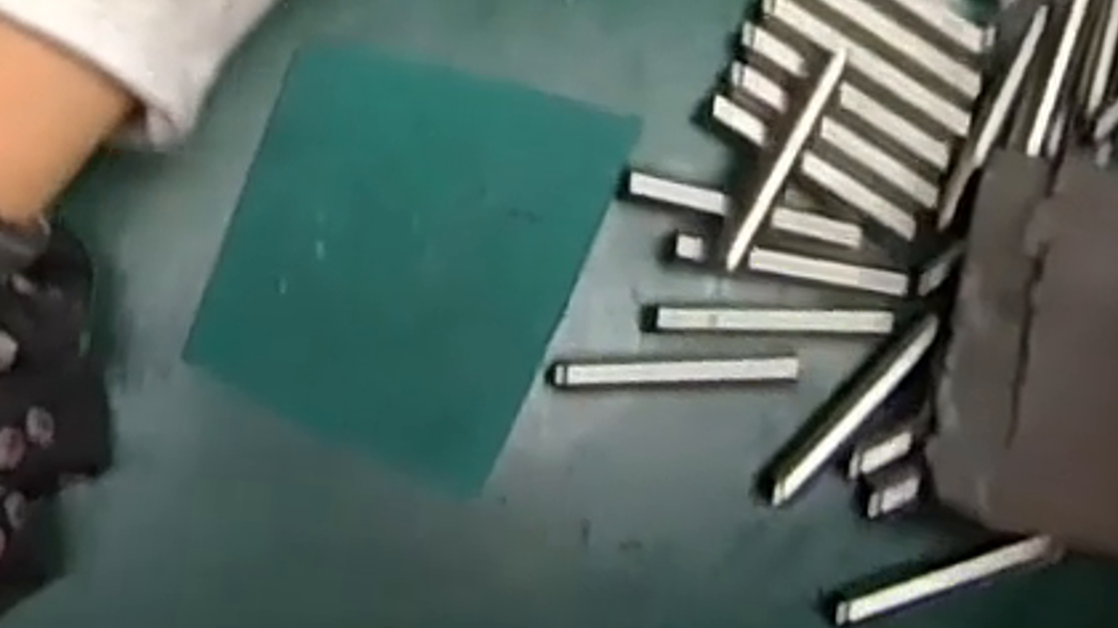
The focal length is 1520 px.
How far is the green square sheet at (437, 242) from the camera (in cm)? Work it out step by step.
Edges: (488, 76), (334, 444)
Actual span ≈ 7.6 cm
Span in the image = √((488 - 334)² + (444 - 76)²) = 399 px
Distance from the camera = focal length · actual span / span in the image = 1520 · 7.6 / 399 = 29.0 cm
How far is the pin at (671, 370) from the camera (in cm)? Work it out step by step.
Edges: (543, 376), (800, 368)
Actual span ≈ 5.0 cm
Span in the image = √((800 - 543)² + (376 - 368)²) = 257 px
Distance from the camera = focal length · actual span / span in the image = 1520 · 5.0 / 257 = 29.6 cm
